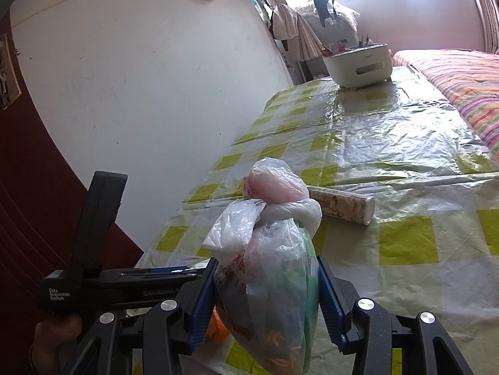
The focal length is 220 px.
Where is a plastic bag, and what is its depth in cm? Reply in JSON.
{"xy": [265, 279], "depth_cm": 8.6}
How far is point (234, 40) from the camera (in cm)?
88.4
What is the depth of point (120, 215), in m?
0.49
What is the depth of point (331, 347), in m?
0.14
